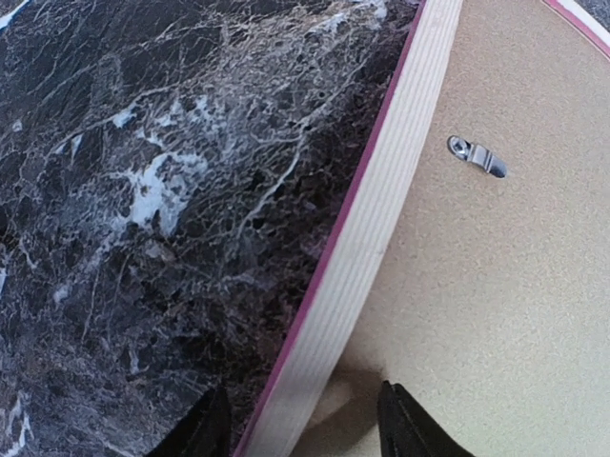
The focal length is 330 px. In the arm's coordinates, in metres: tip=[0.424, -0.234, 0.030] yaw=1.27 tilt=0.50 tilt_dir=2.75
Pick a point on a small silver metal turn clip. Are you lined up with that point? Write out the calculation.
Small silver metal turn clip: at (467, 151)
Where the gripper would land: (304, 402)
Offset right in the image ≈ 0.059 m
Offset up in the image ≈ 0.081 m
Image right, in the arm's axes = (cos(yaw), sin(yaw)) = (cos(1.27), sin(1.27)) = (0.296, 0.955)
Image up, in the arm's axes = (-sin(yaw), cos(yaw)) = (-0.955, 0.296)
Move = offset right · image right + offset up · image up = 0.059 · (0.296, 0.955) + 0.081 · (-0.955, 0.296) = (-0.060, 0.080) m
Target = tip + move = (0.424, -0.234) + (-0.060, 0.080) = (0.364, -0.154) m
Length of the move = √((-0.060)² + 0.080²) = 0.100 m
Lined up (within 0.02 m)? 0.100 ≥ 0.02, so no
